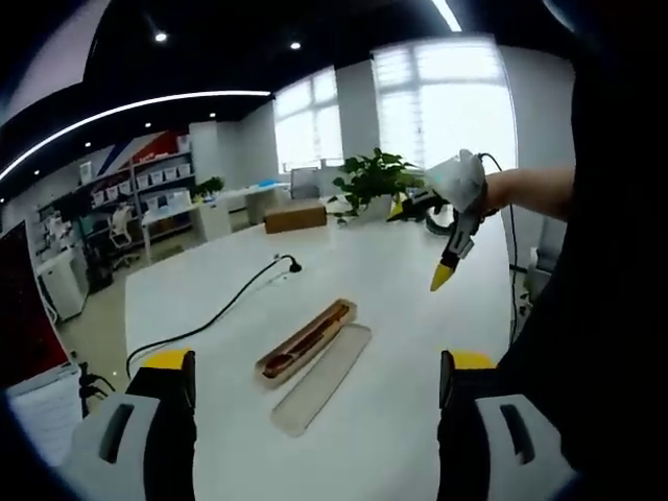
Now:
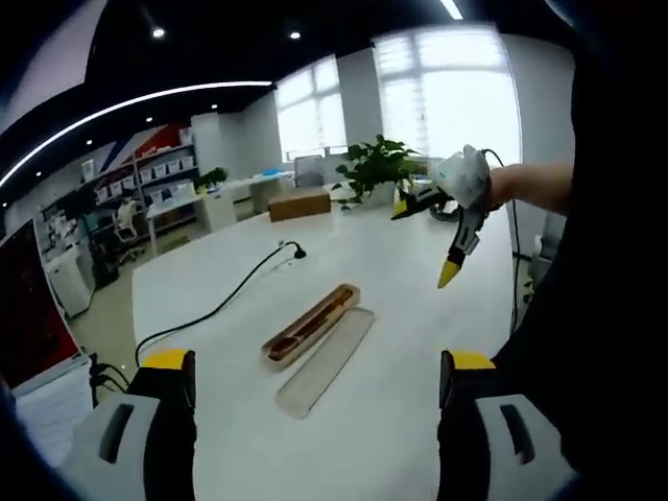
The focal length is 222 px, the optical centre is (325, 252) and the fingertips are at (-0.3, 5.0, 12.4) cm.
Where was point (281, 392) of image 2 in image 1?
[276, 410]
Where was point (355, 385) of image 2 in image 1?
[352, 402]
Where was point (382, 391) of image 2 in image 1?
[380, 407]
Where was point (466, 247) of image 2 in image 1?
[459, 251]
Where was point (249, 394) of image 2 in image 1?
[244, 410]
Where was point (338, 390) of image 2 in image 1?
[335, 408]
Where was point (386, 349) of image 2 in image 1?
[383, 364]
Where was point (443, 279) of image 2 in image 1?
[435, 282]
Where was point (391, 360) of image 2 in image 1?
[389, 375]
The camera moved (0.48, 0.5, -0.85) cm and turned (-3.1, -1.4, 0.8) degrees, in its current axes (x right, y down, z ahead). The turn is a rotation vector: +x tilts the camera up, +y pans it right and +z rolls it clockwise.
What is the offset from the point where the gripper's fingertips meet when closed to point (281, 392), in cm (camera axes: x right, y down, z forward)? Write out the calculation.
Match in image 1: (276, 410)
Lens distortion: too large to triangulate
Estimated depth ≈ 28.0 cm
Right of the camera ≈ -6.7 cm
Down from the camera ≈ 21.2 cm
Offset = (right, down, depth) - fingertips = (-6.7, 21.2, 28.0) - (-0.3, 5.0, 12.4) = (-6.4, 16.2, 15.6) cm
Would closing now pinch that exact spot? no
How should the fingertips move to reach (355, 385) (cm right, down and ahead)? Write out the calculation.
Match in image 1: (352, 402)
Lens distortion: too large to triangulate
Estimated depth ≈ 28.5 cm
Right of the camera ≈ 4.4 cm
Down from the camera ≈ 19.9 cm
Offset = (right, down, depth) - fingertips = (4.4, 19.9, 28.5) - (-0.3, 5.0, 12.4) = (4.7, 14.9, 16.1) cm
Would closing now pinch that exact spot? no
